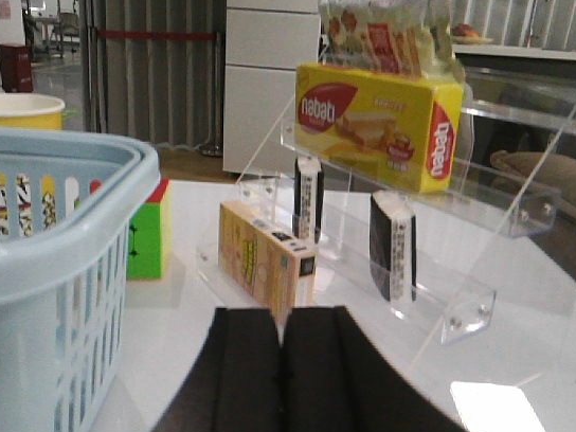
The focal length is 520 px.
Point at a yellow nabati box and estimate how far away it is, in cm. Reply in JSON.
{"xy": [384, 125], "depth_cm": 47.0}
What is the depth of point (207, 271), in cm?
60.3
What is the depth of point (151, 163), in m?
0.355
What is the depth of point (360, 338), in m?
0.098
